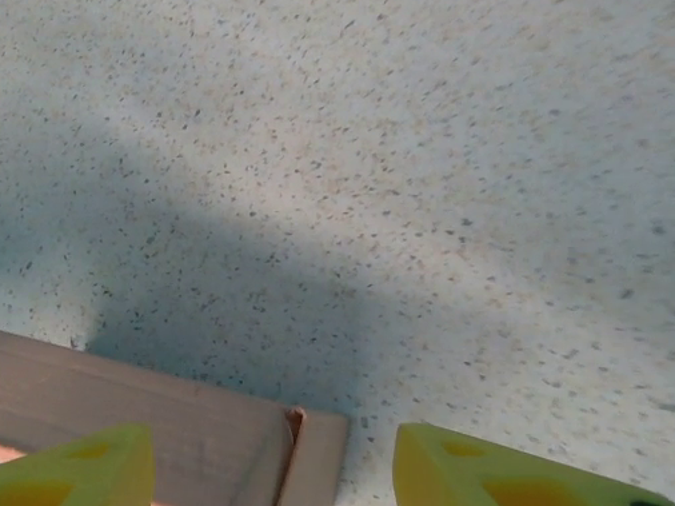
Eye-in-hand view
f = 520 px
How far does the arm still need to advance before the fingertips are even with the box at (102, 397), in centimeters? About 4.9 centimeters
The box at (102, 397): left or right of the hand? Left
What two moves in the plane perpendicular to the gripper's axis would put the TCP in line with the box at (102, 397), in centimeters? Left by 4.9 centimeters, down by 3.2 centimeters
